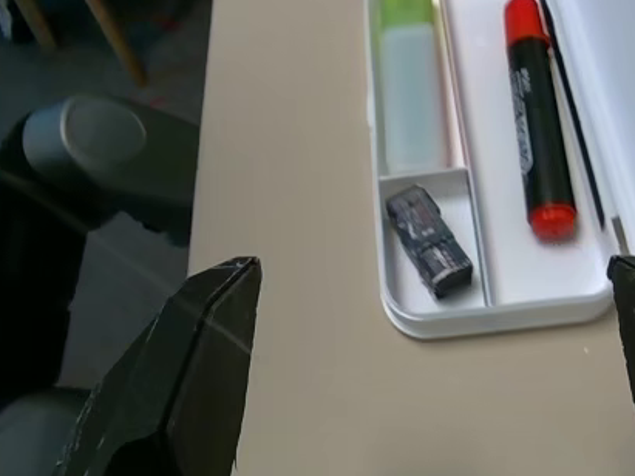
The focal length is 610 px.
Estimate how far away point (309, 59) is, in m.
0.29
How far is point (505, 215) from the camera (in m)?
0.23
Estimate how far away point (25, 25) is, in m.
1.61
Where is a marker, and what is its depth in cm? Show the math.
Position in the image: (549, 197)
Edges: (514, 121), (559, 115)
Apparent size = sqrt((559 - 514)**2 + (121 - 115)**2) = 45 px
Real size ~ 1.7 cm
Distance = focal length * real size / apparent size = 610 * 1.7 / 45 = 23.0 cm
